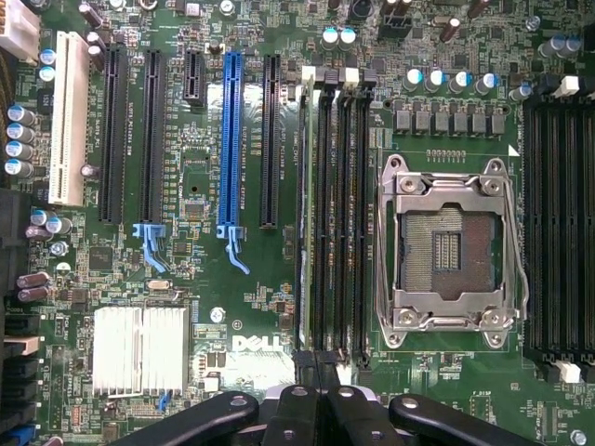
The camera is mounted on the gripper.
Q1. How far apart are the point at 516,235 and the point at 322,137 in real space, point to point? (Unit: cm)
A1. Best guess: 11.8 cm.

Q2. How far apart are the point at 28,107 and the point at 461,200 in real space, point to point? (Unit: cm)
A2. Best guess: 23.5 cm.

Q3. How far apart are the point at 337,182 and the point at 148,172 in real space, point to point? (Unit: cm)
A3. Best guess: 10.0 cm.

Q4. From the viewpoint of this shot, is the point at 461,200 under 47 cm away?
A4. yes

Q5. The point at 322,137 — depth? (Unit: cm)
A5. Around 19.7 cm.

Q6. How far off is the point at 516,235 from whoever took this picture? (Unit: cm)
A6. Maybe 19.7 cm.

